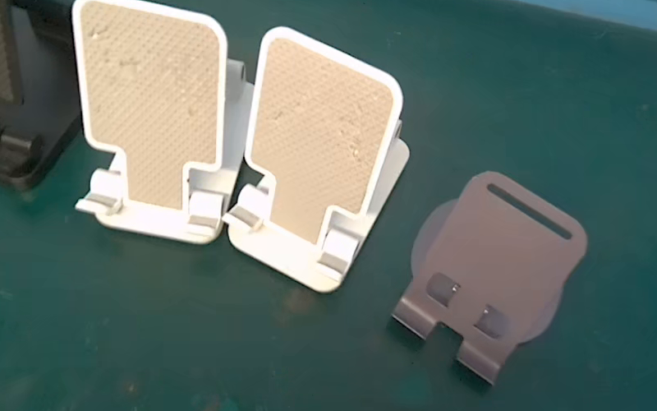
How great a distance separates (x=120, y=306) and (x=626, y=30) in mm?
436

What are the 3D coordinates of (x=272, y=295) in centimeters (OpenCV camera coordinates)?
(-2.9, 4.4, 28.4)

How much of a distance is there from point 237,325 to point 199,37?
125 millimetres

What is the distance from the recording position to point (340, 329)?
277 millimetres

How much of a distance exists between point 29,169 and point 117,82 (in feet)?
0.282

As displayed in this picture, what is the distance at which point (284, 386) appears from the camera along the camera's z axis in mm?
256

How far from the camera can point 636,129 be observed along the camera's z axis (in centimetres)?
39.4

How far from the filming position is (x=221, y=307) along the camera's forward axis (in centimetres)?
27.7

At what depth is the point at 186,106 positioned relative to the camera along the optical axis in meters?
0.260

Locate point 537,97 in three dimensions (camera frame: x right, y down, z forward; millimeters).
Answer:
(150, -71, 401)

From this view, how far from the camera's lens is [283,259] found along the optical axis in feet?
0.926

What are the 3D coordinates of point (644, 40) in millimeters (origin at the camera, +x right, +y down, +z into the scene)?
(258, -123, 458)

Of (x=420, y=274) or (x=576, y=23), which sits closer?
(x=420, y=274)

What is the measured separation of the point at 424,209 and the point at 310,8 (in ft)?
0.608

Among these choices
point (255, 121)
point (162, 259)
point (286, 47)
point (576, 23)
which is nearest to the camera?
point (286, 47)

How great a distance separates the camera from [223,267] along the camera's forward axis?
0.291m

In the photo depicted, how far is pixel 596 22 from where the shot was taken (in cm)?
46.4

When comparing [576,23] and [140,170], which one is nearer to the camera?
[140,170]

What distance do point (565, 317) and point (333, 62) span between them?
0.586 ft

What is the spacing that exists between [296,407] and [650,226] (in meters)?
0.246

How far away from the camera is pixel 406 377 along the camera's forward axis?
0.265 metres

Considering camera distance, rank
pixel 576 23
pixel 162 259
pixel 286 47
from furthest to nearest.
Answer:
1. pixel 576 23
2. pixel 162 259
3. pixel 286 47

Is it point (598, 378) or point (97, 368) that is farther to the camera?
point (598, 378)
